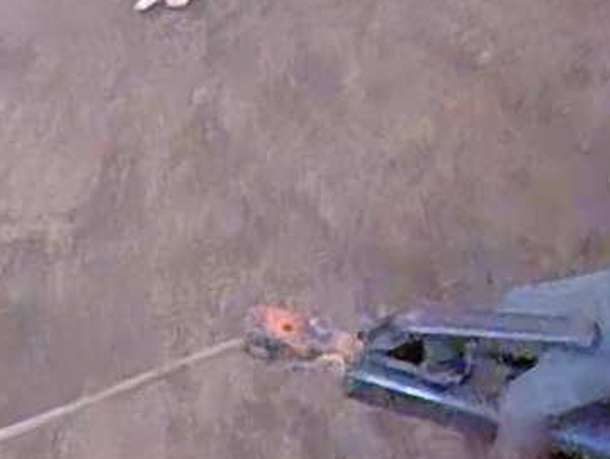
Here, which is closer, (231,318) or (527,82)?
(231,318)

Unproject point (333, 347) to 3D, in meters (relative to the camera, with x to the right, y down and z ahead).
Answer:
(0.014, 0.056, 0.494)

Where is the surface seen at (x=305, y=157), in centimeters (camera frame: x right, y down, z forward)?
(0.0, -4.6, 66.5)

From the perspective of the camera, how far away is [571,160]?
647mm

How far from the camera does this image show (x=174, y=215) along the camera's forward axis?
65.0 centimetres

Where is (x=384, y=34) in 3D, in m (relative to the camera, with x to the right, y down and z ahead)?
(0.055, -0.133, 0.708)

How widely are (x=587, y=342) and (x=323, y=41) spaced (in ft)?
1.112

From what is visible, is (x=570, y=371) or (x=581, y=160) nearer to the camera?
(x=570, y=371)

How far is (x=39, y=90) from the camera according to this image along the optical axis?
2.299ft

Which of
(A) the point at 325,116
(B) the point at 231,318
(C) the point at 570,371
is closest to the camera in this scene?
(C) the point at 570,371

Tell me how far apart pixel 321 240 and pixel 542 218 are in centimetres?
13.7

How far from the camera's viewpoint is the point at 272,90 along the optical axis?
2.268ft

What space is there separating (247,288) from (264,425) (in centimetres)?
8.8

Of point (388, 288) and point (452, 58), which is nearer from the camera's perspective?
point (388, 288)

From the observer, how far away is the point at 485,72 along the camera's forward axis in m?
0.682

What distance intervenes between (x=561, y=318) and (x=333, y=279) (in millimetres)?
202

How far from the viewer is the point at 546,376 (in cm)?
44.5

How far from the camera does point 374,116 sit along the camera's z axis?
0.675 metres

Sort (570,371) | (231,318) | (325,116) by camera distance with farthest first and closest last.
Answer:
(325,116) > (231,318) > (570,371)

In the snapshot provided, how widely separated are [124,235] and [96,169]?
0.171 ft

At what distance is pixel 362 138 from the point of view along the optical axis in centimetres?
66.8

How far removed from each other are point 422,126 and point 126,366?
0.238m

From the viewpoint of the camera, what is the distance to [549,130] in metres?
0.662
